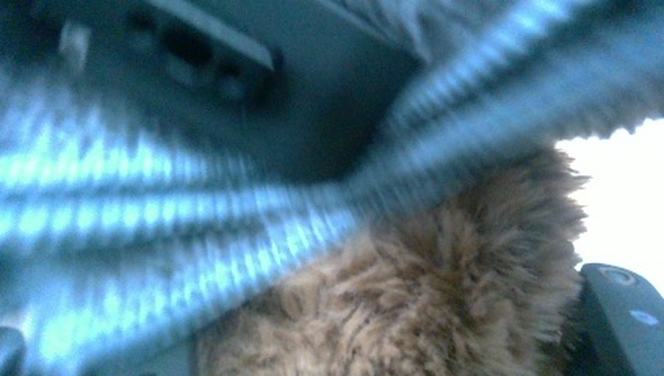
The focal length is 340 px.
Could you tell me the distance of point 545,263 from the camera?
6.9 cm

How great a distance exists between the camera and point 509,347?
0.07 m

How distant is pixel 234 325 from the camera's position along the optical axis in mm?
69

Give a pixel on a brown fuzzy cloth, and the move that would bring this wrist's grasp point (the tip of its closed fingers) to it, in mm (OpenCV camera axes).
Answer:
(407, 306), offset (6, 15, -44)

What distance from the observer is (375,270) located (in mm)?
70

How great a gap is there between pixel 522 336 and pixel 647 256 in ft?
0.49

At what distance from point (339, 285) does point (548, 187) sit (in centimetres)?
4.8

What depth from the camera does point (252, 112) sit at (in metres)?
0.07

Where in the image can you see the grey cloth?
(196,235)

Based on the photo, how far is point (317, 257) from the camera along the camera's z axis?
0.07 metres

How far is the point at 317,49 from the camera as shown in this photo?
0.07m

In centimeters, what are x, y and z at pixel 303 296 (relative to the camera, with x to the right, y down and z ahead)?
(-0.6, 2.2, 7.0)

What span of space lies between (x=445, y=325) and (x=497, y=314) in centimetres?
1.0

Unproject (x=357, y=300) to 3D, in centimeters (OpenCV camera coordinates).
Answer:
(0.6, 2.3, 6.9)

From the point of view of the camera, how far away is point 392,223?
7.2 cm

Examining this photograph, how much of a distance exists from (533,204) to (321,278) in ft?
0.15
